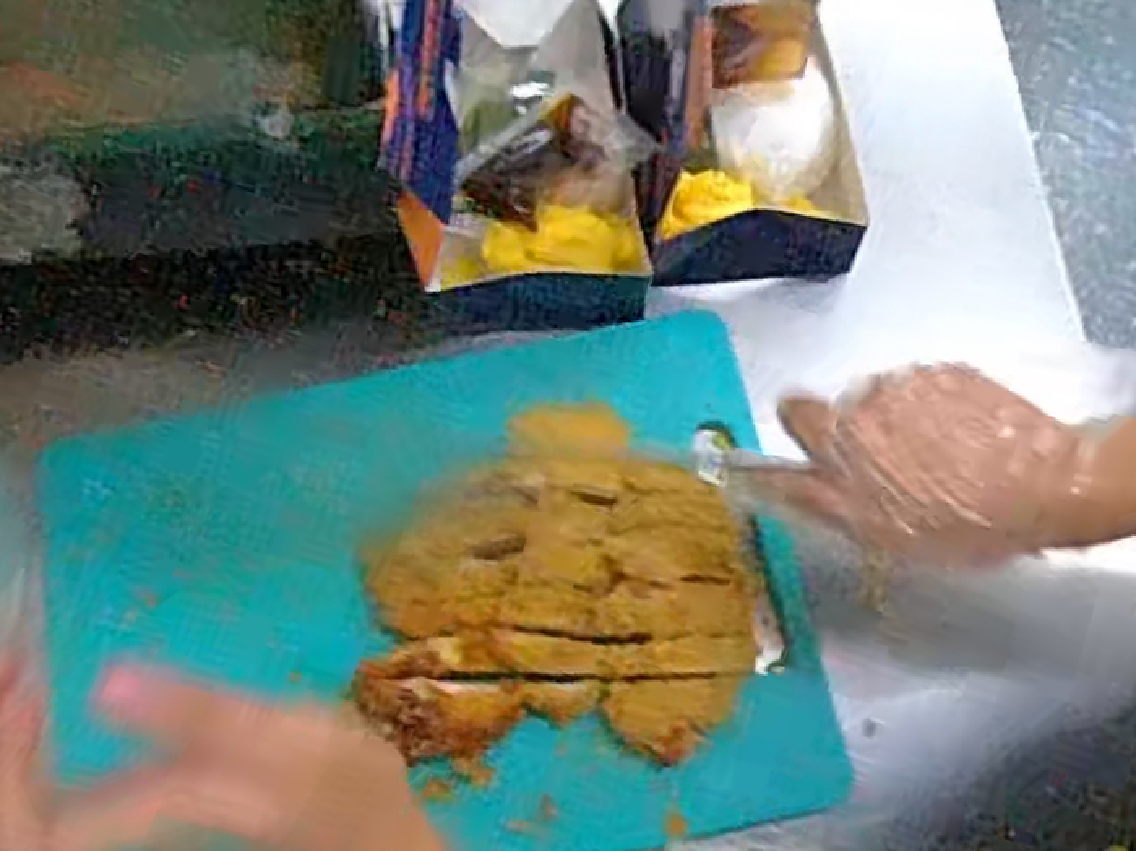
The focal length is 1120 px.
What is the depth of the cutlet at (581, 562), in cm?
52.8
